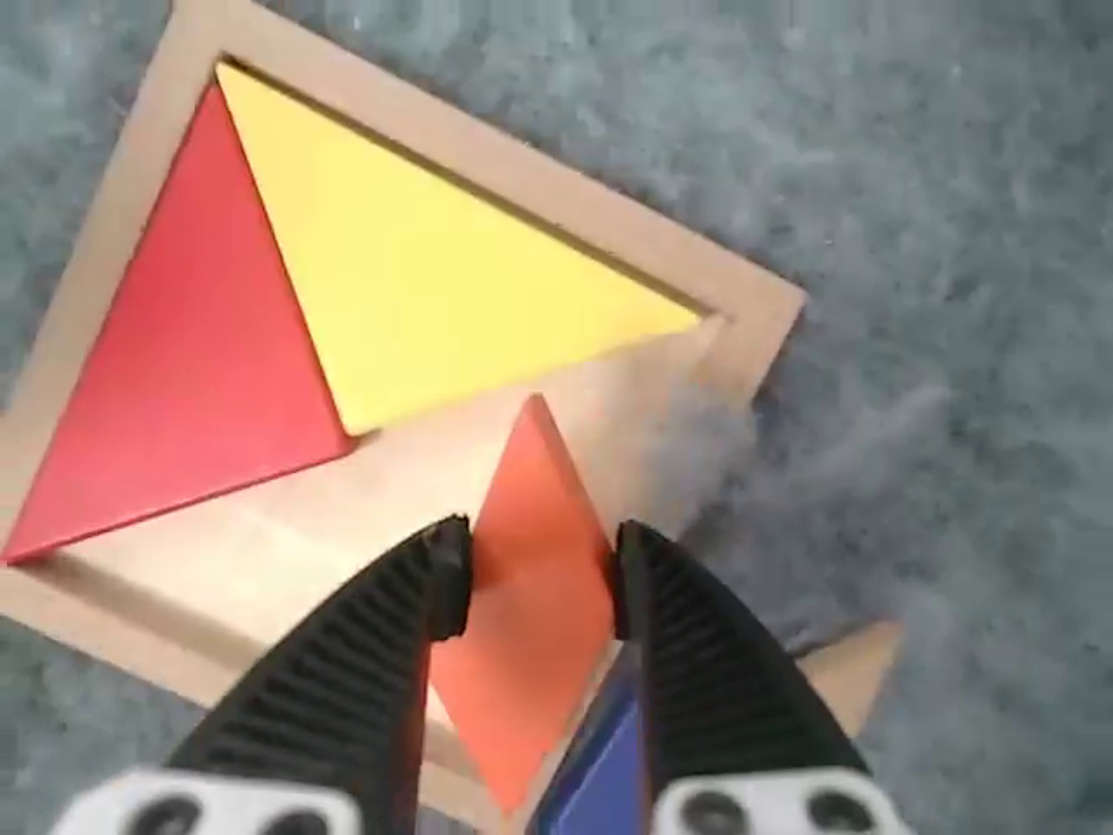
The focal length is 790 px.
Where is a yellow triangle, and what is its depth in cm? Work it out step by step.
Position in the image: (439, 300)
Edge pixels: (340, 412), (460, 189)
Span in the image = sqrt((460 - 340)**2 + (412 - 189)**2) = 253 px
Actual span ~ 4.5 cm
Depth = focal length * actual span / span in the image = 790 * 4.5 / 253 = 14.1 cm
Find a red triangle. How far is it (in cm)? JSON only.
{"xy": [202, 399], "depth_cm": 14.3}
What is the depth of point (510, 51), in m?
0.147
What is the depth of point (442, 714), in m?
0.160
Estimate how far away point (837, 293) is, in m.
0.153
